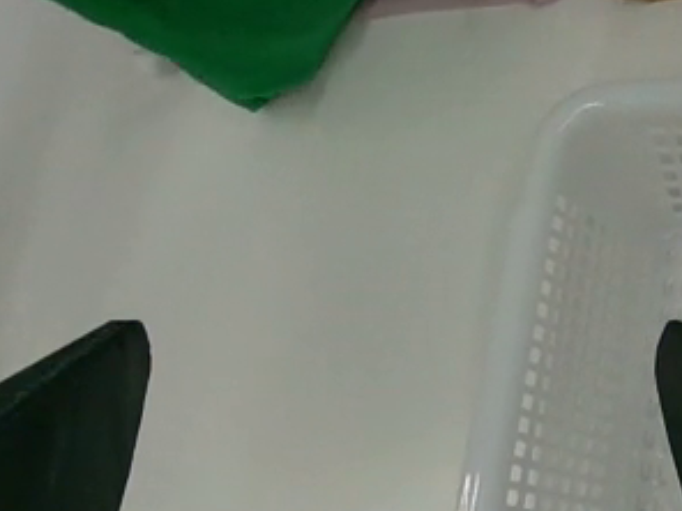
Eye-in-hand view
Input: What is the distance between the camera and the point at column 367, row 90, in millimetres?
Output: 604 millimetres or so.
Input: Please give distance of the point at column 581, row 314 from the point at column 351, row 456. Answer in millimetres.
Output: I get 175 millimetres.
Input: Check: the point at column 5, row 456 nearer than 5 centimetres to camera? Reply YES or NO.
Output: NO
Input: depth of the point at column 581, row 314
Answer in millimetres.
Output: 425 millimetres or so.
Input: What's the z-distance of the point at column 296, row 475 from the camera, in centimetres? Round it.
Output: Approximately 55 centimetres.
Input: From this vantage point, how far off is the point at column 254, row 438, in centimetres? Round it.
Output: Its depth is about 57 centimetres.
